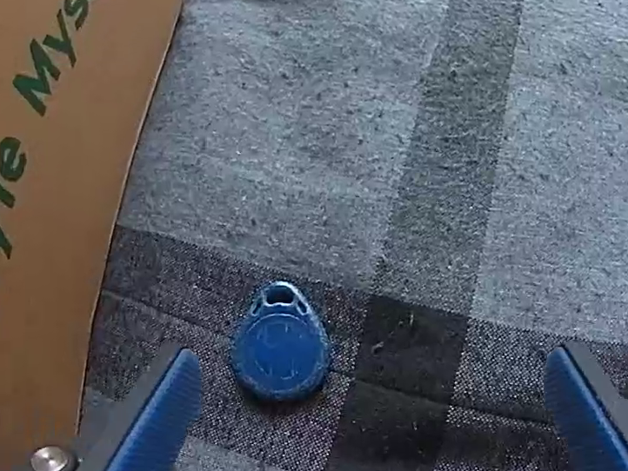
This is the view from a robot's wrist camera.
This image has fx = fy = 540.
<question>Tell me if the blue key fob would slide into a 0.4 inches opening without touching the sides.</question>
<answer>No</answer>
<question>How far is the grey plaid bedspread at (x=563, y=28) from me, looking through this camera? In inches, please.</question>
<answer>7.1</answer>
